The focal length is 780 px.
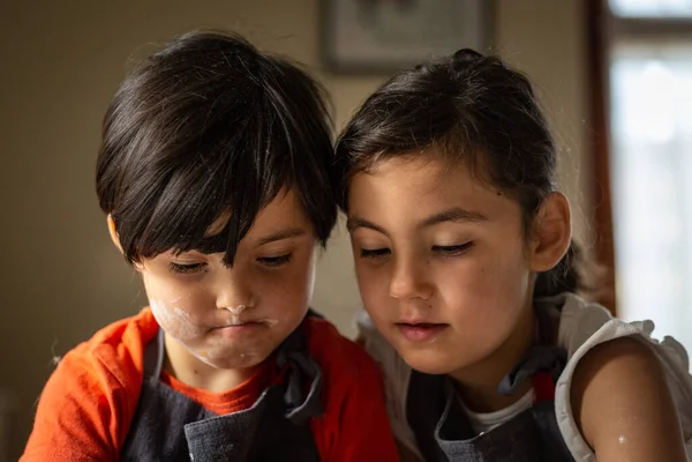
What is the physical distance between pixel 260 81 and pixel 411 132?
0.19m

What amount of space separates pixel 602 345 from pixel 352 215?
336mm

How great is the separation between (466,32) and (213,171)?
1.86 metres

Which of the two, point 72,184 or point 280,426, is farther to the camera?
point 72,184

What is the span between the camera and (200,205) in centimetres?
81

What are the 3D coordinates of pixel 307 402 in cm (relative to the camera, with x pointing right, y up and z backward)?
(-5, -20, -93)

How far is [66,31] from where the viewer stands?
230cm

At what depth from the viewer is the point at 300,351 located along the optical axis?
1.00m

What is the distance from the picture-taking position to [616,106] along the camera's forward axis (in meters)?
2.61

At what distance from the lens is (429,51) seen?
247cm

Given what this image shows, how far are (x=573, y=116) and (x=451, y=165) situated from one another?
1.78 m

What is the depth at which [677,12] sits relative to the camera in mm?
2654

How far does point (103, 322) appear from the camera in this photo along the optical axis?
1.80 metres

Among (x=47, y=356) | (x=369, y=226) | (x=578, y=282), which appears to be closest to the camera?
(x=369, y=226)

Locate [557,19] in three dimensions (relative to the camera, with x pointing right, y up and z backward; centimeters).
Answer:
(69, 69, -254)

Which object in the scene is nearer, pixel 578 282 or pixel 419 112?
pixel 419 112

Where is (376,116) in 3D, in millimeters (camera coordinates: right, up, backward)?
(36, 136, -927)

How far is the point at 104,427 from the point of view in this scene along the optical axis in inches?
35.4

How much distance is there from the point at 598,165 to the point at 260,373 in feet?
6.28

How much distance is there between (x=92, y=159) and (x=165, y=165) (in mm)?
1574

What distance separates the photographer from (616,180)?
103 inches

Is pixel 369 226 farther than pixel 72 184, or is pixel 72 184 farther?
pixel 72 184

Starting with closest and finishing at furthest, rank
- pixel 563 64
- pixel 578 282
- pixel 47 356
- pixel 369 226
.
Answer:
pixel 369 226, pixel 578 282, pixel 47 356, pixel 563 64
